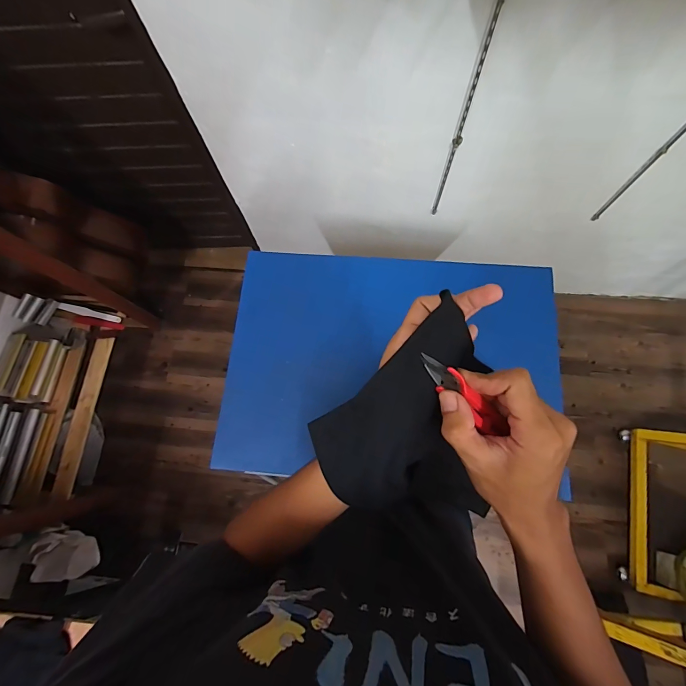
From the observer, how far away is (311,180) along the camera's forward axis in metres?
1.057

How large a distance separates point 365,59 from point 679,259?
132.8 centimetres

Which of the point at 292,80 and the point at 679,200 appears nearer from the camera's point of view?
the point at 292,80

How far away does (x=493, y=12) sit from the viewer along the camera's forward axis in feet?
2.039

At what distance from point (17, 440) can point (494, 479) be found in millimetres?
1606

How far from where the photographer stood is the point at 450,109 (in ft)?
2.610

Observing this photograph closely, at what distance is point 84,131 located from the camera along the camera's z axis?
117.0 centimetres

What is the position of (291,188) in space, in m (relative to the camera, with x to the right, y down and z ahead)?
(-0.166, -0.494, 1.112)

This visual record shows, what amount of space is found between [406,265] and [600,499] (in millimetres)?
1316

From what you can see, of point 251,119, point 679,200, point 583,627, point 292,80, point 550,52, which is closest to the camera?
point 583,627

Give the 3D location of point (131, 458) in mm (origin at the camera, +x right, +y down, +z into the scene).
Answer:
(-954, 521, 1567)

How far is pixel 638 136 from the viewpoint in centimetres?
83.3

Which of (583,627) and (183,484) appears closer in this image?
(583,627)

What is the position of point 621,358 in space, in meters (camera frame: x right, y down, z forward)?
(1.199, 0.068, 1.495)

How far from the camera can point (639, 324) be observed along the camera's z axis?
1.546 meters

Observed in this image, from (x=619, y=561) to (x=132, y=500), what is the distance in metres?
1.876

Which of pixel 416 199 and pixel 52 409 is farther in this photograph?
pixel 52 409

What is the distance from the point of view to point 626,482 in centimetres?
136.3

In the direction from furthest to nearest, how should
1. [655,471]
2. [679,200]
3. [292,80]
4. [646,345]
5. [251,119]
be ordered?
[646,345] > [655,471] > [679,200] > [251,119] > [292,80]

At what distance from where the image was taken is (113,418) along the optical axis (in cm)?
159.9

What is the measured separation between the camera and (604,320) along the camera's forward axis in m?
1.565

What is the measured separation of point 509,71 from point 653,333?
140.9 cm

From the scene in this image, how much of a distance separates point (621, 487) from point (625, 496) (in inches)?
1.28
